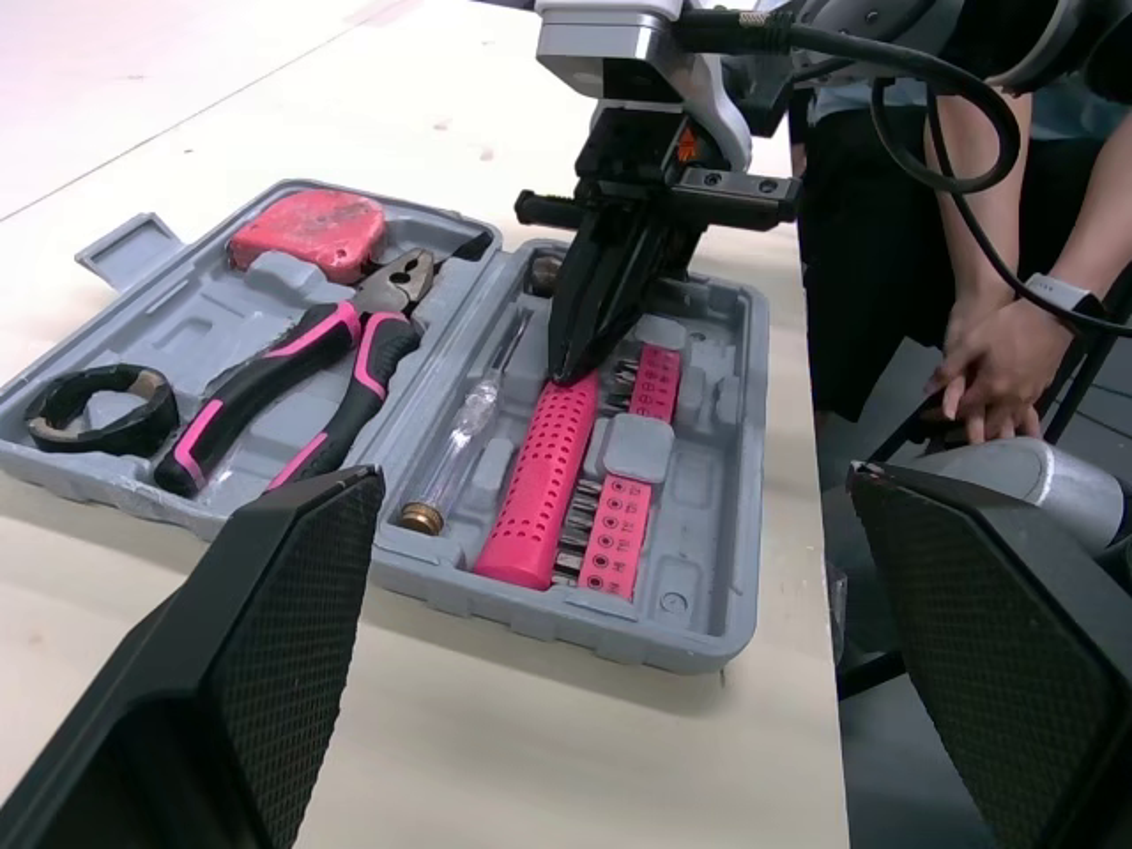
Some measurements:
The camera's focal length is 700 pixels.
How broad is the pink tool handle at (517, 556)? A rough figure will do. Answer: 20 millimetres.
